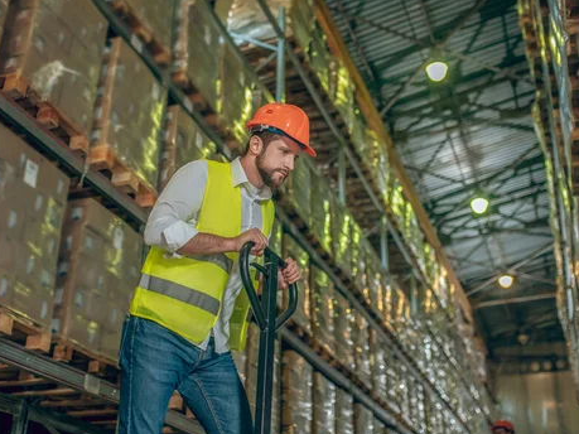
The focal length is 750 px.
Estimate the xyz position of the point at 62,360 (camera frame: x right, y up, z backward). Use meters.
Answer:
(-1.20, -0.76, -3.95)

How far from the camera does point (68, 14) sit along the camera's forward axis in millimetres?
4192

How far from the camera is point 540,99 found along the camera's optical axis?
9312mm

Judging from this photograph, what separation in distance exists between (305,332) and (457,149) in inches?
383

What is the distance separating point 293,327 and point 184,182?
435cm

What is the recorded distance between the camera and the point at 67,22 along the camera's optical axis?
4162 mm

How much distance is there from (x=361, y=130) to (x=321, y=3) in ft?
6.09

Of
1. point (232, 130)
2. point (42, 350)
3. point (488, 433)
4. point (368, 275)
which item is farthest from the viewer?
point (488, 433)

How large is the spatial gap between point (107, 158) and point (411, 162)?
1238 centimetres

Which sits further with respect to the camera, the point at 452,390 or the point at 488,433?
the point at 488,433

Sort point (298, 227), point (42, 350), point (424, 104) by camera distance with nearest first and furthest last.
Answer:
1. point (42, 350)
2. point (298, 227)
3. point (424, 104)

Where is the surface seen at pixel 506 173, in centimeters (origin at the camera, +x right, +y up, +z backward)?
(504, 101, -1736)

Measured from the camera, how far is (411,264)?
1249 cm

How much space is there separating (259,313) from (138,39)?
318 centimetres

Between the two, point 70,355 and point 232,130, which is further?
point 232,130

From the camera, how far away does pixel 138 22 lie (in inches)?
195

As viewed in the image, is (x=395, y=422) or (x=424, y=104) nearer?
(x=395, y=422)

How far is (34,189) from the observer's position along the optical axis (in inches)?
152

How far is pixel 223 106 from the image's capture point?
6.01m

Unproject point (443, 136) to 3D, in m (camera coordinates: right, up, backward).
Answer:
(3.19, 1.66, -15.44)

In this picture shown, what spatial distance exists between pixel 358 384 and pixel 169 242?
6602 millimetres

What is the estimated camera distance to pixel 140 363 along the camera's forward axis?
2.60 meters

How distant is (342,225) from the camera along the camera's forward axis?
8.66 metres
